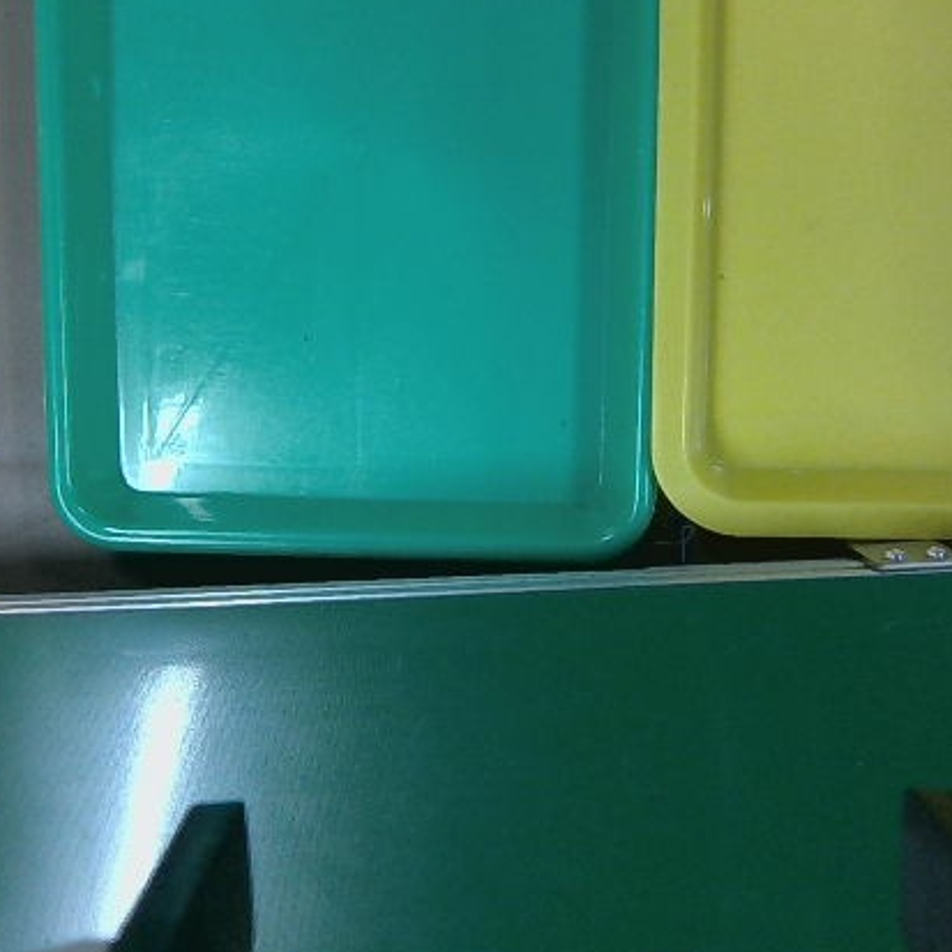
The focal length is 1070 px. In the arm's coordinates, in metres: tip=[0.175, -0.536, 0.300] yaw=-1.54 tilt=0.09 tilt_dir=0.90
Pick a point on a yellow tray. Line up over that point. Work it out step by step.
Yellow tray: pixel (941, 109)
Spot straight below the gripper: (567, 537)
Gap right in the picture ≈ 0.154 m
Gap up in the picture ≈ 0.170 m
Picture right, in the arm's axes = (cos(yaw), sin(yaw)) = (cos(-1.54), sin(-1.54)) = (0.031, -1.000)
Picture up, in the arm's axes = (-sin(yaw), cos(yaw)) = (1.000, 0.031)
Move = gap right × picture right + gap up × picture up = 0.154 × (0.031, -1.000) + 0.170 × (1.000, 0.031) = (0.175, -0.149) m
Goal = tip + move = (0.175, -0.536) + (0.175, -0.149) = (0.350, -0.685) m
Distance to move = √(0.175² + (-0.149)²) = 0.230 m
Lined up before the move (within 0.02 m)? 0.230 ≥ 0.02, so no
